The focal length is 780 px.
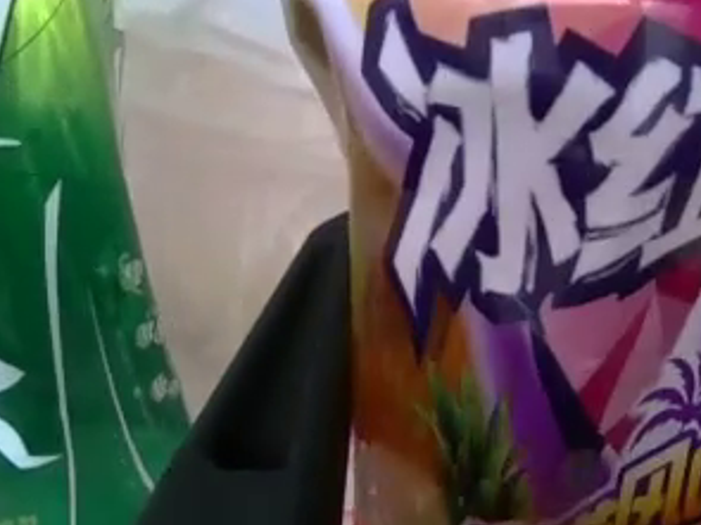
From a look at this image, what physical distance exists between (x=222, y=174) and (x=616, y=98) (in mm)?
187

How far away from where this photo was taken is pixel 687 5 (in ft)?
0.189

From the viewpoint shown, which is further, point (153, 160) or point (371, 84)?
point (153, 160)

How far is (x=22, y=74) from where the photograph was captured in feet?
0.403

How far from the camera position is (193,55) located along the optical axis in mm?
218

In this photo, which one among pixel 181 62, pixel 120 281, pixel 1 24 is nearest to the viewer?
pixel 1 24

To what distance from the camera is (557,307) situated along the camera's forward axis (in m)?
0.072

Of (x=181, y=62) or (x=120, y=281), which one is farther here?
(x=181, y=62)

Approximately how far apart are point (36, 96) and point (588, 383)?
0.306ft

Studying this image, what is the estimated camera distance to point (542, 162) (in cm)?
6.6

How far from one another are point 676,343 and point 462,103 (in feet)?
0.108

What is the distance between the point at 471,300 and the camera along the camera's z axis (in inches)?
2.95

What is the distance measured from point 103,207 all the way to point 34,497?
0.052 meters

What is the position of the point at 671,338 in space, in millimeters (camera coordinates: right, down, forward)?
(32, 8, 74)

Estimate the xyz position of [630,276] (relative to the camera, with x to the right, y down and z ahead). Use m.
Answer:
(0.026, 0.001, 0.070)

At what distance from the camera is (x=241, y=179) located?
0.243 m

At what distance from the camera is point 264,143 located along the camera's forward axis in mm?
237

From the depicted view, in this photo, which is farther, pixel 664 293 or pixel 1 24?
pixel 1 24

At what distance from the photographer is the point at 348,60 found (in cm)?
6.9

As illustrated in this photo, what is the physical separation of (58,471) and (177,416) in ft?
0.094

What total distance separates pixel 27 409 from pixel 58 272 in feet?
0.078

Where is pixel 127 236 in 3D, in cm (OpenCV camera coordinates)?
(-3.9, -0.5, 14.8)

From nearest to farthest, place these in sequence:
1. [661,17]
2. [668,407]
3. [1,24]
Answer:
[661,17] < [668,407] < [1,24]
